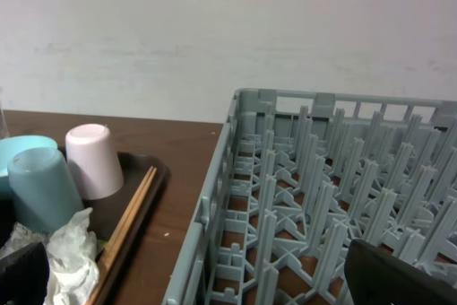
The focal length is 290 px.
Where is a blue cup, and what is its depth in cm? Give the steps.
Location: (48, 202)
Endpoints: (13, 201), (71, 178)
Size in the image = sqrt((71 - 13)**2 + (201 - 178)**2) = 62 px
Physical size ~ 6.8 cm
Distance = focal length * physical size / size in the image = 290 * 6.8 / 62 = 31.8 cm
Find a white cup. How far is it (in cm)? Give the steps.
Location: (90, 144)
Endpoints: (82, 124), (103, 197)
Size in the image = sqrt((103 - 82)**2 + (197 - 124)**2) = 76 px
Physical size ~ 10.0 cm
Distance = focal length * physical size / size in the image = 290 * 10.0 / 76 = 38.2 cm
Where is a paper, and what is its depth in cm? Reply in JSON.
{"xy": [70, 245], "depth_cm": 27.4}
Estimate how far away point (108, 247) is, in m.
0.309
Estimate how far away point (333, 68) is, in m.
0.535
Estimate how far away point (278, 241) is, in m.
0.305
